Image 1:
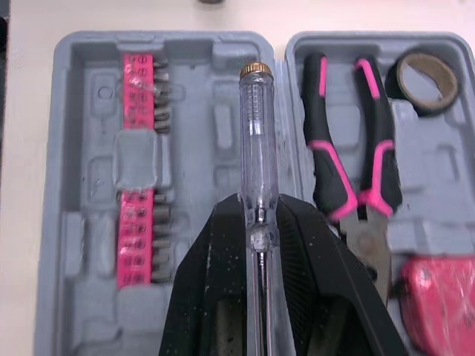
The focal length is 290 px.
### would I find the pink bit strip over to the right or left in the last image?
right

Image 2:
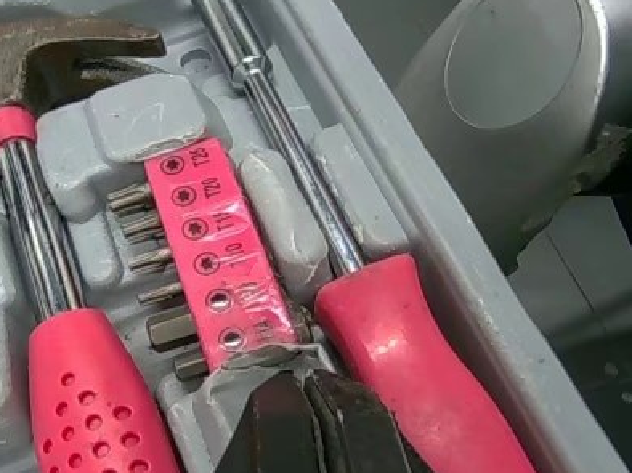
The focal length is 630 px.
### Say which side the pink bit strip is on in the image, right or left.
left

